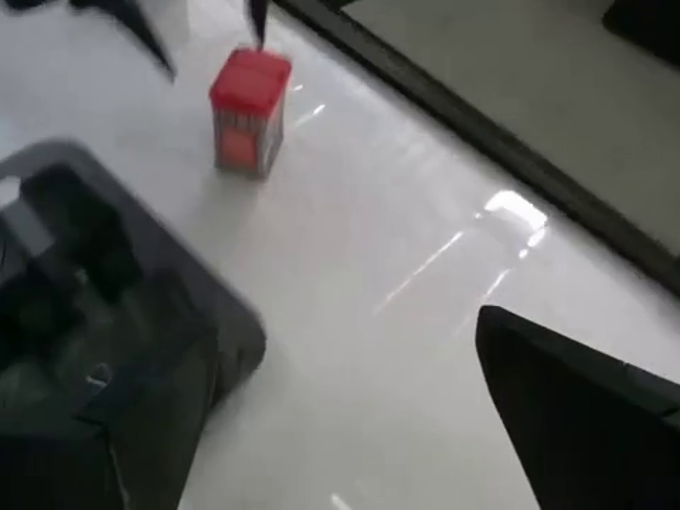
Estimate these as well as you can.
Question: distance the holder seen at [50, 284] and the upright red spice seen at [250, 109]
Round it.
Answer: about 0.17 m

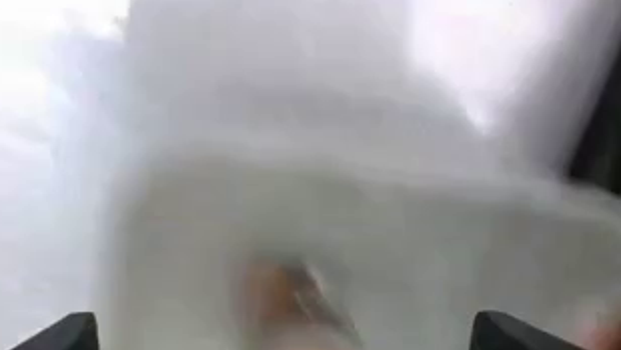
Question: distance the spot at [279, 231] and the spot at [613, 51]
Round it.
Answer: about 0.13 m

